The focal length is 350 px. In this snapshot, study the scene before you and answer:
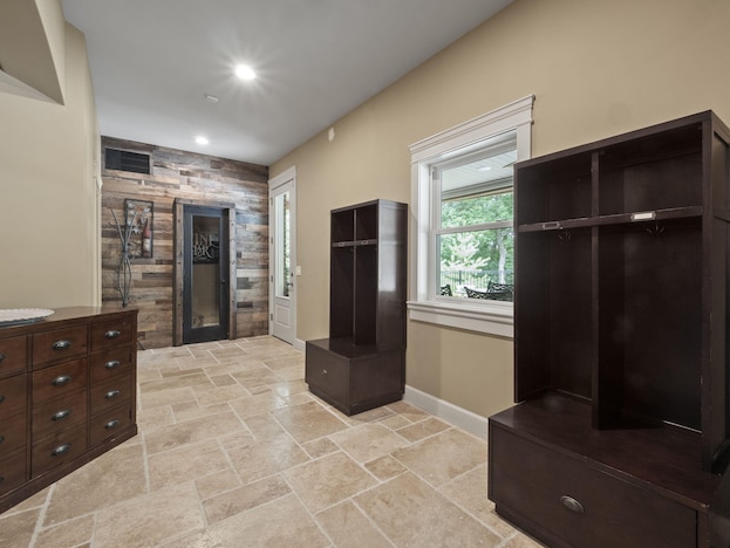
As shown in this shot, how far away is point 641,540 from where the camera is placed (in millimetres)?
1216

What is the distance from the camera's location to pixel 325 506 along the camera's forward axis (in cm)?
180

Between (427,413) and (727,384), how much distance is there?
1.89 m

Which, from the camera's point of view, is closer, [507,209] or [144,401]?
[507,209]

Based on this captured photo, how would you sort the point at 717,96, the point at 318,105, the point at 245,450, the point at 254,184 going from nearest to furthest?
1. the point at 717,96
2. the point at 245,450
3. the point at 318,105
4. the point at 254,184

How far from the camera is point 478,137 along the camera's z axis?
8.29 feet

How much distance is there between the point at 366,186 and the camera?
3.72 meters

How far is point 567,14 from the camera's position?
79.9 inches

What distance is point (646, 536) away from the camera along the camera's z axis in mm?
1206

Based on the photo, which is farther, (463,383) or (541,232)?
(463,383)

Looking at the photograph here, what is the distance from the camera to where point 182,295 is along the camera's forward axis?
5252 millimetres

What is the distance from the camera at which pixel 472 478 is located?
202 centimetres

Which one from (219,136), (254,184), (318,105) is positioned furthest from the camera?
(254,184)

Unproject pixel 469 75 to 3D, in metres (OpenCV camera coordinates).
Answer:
(0.78, -1.48, 2.59)

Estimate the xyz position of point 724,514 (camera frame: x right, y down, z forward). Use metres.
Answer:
(1.34, 0.90, 1.29)

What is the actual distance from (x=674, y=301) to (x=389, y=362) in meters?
2.02

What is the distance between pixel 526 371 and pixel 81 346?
2671mm

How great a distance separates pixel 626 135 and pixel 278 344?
494 cm

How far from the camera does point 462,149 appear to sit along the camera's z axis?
2.68 metres

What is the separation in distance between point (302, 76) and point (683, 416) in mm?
3622

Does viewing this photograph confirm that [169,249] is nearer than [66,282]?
No

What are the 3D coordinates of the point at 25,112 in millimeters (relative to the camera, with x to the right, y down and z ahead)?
(-2348, -1114, 2432)

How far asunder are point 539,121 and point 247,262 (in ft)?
16.0
